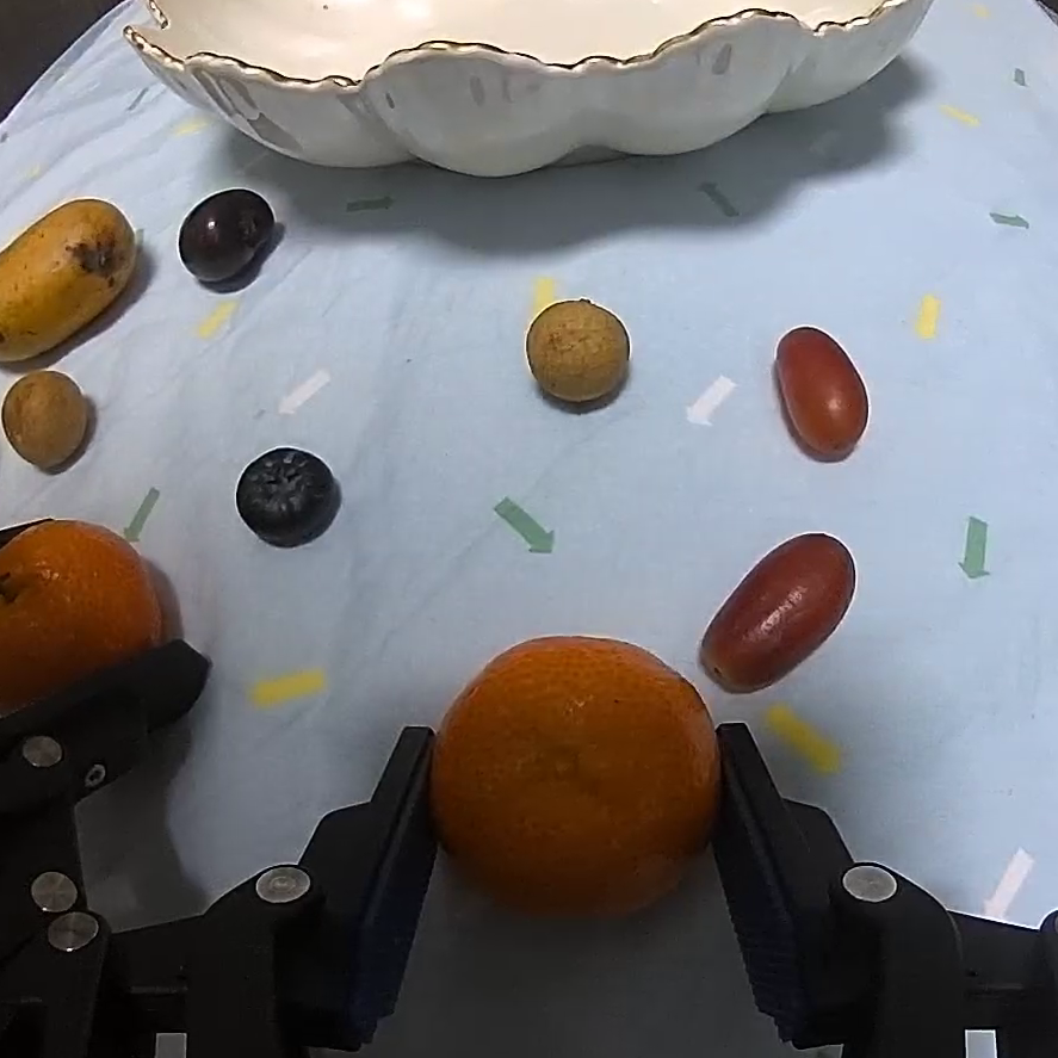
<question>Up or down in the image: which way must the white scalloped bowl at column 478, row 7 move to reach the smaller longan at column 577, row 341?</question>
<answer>Down</answer>
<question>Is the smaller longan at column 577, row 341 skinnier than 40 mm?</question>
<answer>Yes</answer>
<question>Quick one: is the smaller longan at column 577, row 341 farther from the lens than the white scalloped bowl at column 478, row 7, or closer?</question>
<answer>Closer</answer>
